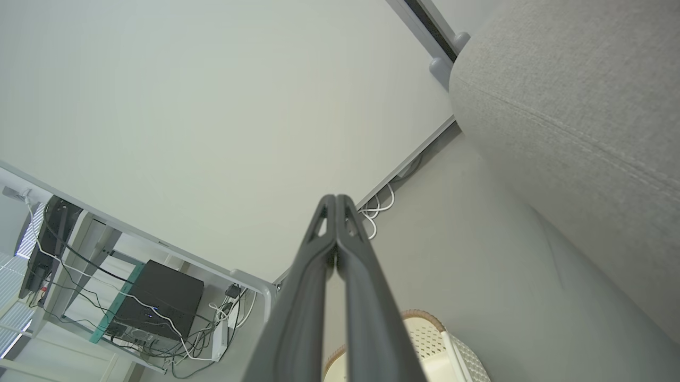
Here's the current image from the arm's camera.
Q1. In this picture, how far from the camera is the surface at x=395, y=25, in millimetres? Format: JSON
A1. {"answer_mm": 605}

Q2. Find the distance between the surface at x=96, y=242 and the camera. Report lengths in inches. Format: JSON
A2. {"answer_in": 40.0}

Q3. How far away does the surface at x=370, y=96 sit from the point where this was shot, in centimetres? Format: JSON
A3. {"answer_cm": 68.8}

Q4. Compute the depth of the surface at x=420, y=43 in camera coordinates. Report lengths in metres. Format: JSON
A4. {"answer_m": 0.632}

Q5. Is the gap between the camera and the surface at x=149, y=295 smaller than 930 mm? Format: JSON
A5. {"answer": false}

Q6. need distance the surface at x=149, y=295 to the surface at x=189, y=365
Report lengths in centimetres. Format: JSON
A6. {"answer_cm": 59.6}

